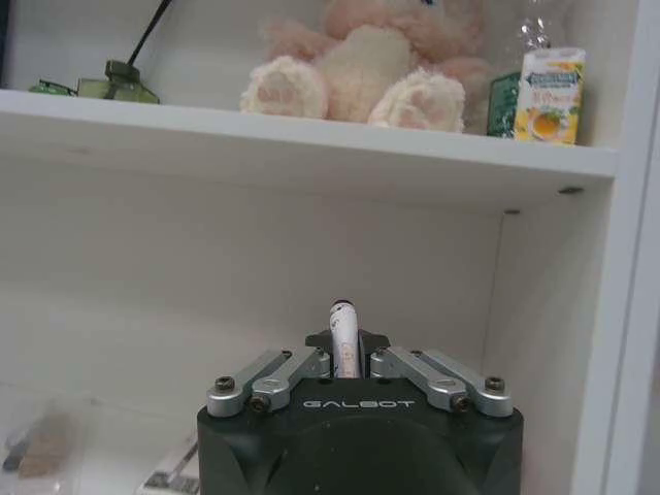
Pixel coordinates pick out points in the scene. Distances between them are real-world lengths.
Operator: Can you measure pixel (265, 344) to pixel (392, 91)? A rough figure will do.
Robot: about 14 inches
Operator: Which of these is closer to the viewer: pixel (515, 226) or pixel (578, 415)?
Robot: pixel (578, 415)
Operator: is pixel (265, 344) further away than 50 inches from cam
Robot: no
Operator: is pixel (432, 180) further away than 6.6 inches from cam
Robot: yes
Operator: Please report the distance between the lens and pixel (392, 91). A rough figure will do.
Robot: about 13 inches
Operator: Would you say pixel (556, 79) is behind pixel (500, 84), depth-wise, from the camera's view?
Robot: no
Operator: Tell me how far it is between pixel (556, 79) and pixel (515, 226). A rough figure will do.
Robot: about 7 inches
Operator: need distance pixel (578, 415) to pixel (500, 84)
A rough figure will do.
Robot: about 11 inches
